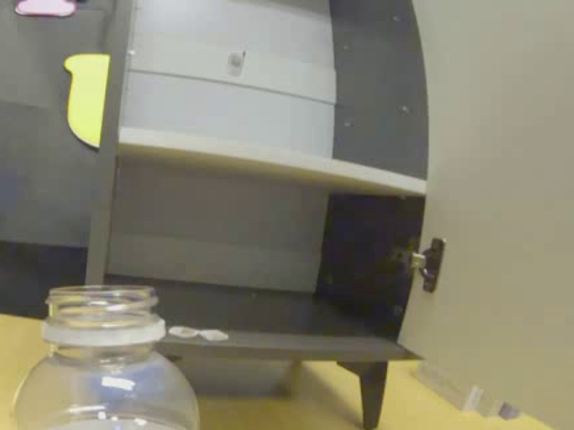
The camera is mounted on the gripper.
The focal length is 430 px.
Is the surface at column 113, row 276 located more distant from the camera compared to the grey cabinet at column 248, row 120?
no
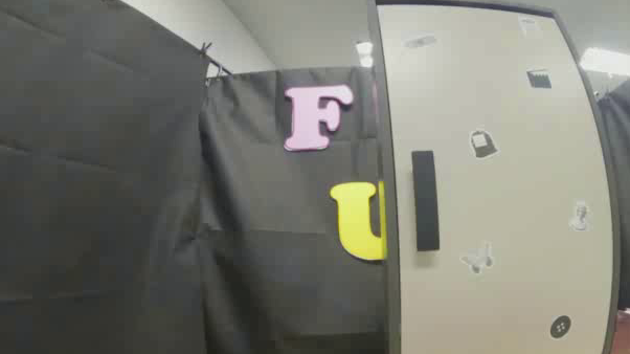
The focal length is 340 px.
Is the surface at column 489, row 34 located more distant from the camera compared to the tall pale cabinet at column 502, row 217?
yes
